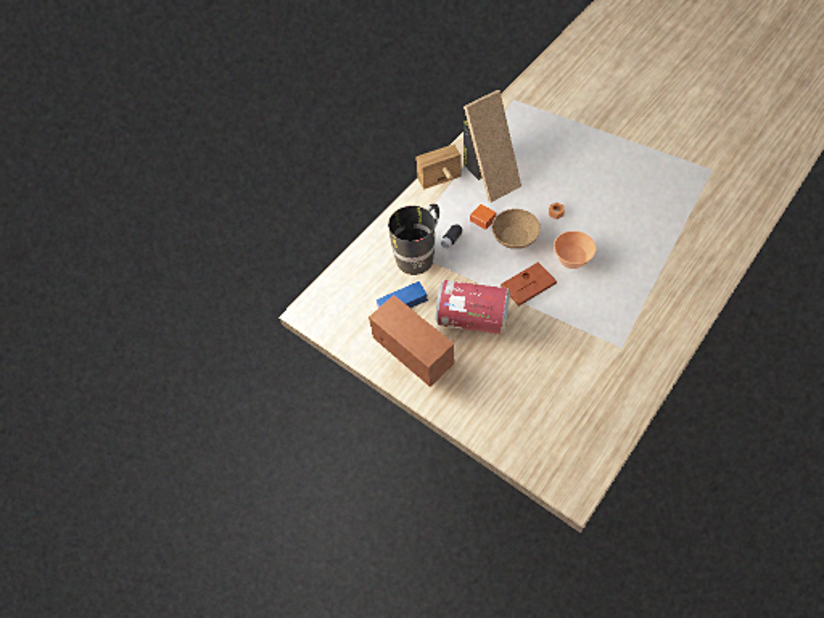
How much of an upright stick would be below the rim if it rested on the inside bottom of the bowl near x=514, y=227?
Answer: 2.6 centimetres
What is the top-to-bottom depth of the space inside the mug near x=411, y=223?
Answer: 9.6 centimetres
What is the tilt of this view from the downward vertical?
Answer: 32°
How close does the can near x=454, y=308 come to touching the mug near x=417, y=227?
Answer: 5.8 centimetres
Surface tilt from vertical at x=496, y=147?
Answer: 26°
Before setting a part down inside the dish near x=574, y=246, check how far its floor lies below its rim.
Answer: 2.6 centimetres
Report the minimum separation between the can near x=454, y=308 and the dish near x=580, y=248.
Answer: 11.5 centimetres
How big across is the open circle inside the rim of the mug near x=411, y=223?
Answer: 7.3 centimetres
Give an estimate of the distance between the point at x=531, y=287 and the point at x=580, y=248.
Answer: 11.9 centimetres
